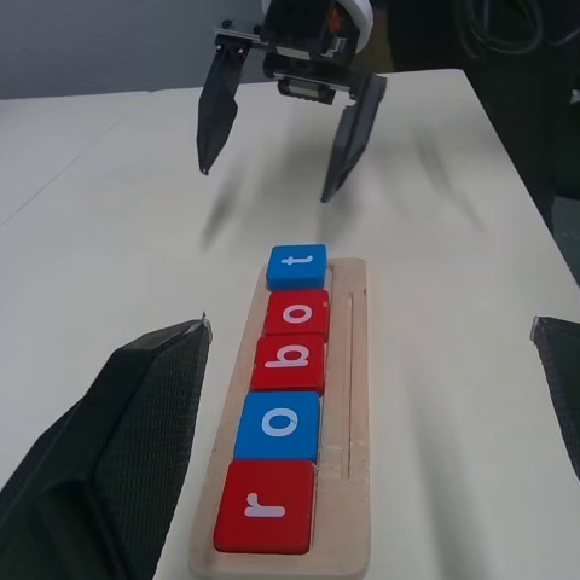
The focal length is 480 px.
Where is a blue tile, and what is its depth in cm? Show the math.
Location: (279, 422)
Opposite edges: (239, 423), (318, 427)
Apparent size = √((318 - 239)² + (427 - 423)²) = 79 px
Real size ≈ 3.1 cm
Distance = focal length · real size / apparent size = 480 · 3.1 / 79 = 18.8 cm
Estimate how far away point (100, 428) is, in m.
0.064
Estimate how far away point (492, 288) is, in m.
0.256
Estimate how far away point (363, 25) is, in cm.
26.8
